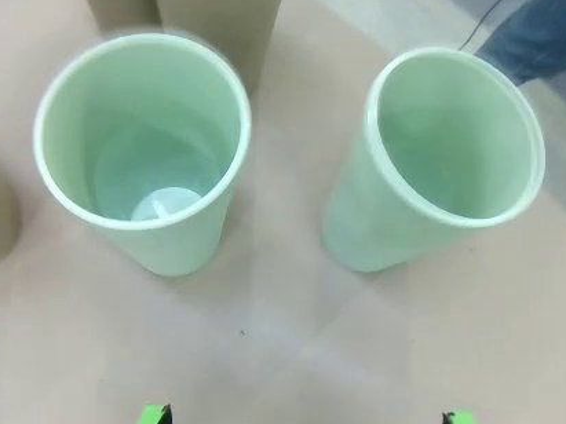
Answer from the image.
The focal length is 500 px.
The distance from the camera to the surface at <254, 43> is 11.7 in.
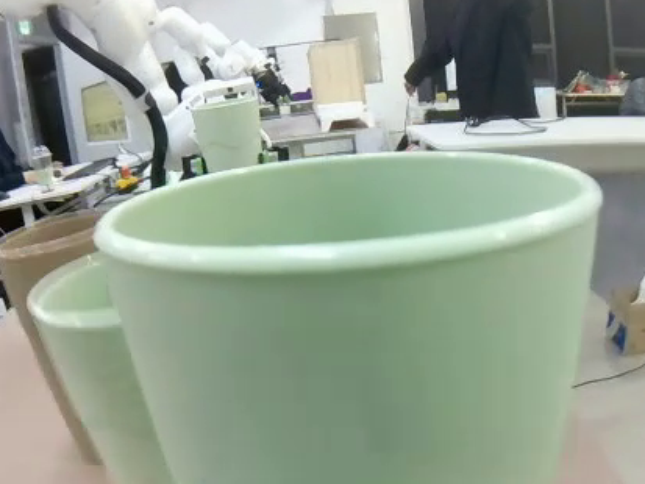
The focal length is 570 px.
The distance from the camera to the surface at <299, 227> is 4.8 in.
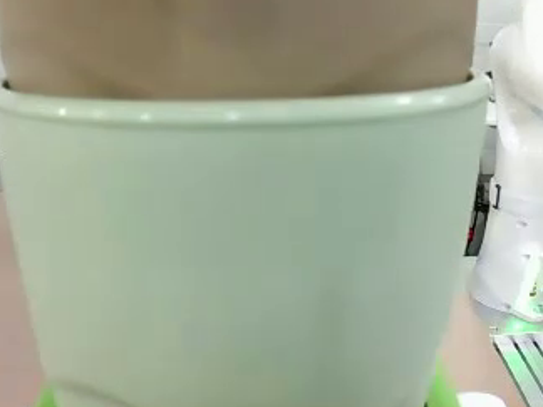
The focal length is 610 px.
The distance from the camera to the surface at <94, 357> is 3.2 in.
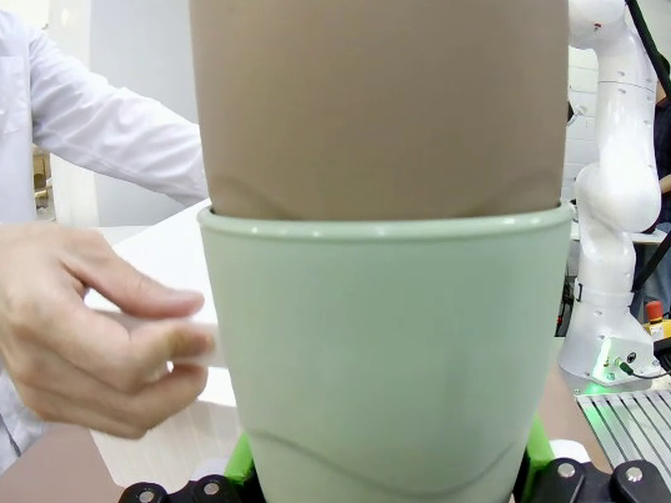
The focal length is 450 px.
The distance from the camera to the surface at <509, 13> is 2.2 in.
